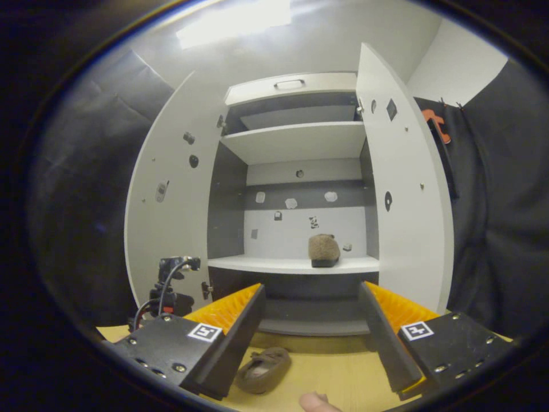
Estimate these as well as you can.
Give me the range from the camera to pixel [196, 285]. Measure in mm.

420 millimetres.

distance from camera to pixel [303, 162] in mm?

746 millimetres.

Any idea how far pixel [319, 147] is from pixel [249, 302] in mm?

630 millimetres.

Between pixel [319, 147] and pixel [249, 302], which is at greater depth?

Pixel [319, 147].

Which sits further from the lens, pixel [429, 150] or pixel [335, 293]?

Pixel [335, 293].

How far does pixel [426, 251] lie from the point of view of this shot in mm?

150 millimetres.

